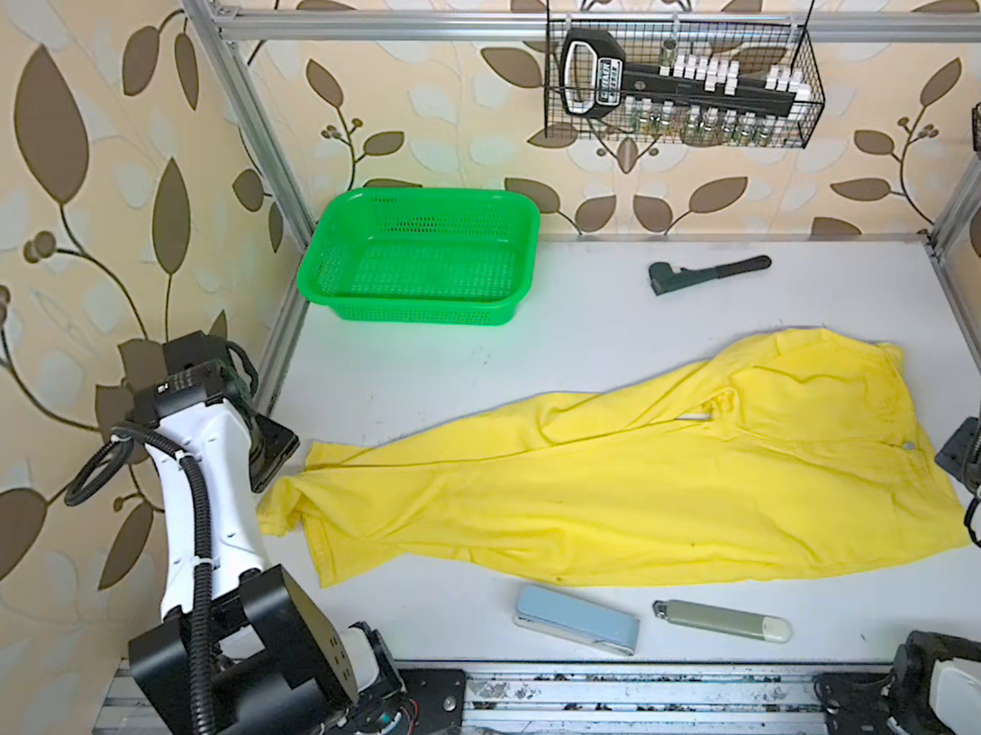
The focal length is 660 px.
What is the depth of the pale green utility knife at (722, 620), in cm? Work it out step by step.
Edge pixels: (652, 609), (791, 632)
Actual size ≈ 16.9 cm
Size in the image = √((791 − 652)² + (632 − 609)²) = 141 px
Depth = focal length × actual size / size in the image = 660 × 16.9 / 141 = 79.1 cm
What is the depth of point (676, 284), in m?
1.15
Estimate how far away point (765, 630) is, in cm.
79.5
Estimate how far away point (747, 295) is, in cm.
116.4
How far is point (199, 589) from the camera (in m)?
0.42
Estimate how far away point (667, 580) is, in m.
0.84
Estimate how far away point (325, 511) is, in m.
0.83
